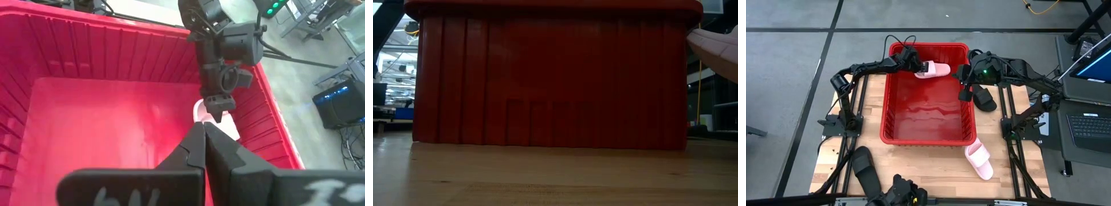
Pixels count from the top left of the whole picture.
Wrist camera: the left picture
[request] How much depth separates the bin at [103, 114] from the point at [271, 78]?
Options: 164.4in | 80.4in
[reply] 80.4in
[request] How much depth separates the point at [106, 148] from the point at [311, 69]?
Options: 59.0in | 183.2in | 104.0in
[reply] 104.0in
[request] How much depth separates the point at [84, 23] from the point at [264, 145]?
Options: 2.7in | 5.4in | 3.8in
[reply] 3.8in
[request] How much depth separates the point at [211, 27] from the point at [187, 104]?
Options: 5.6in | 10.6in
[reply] 10.6in
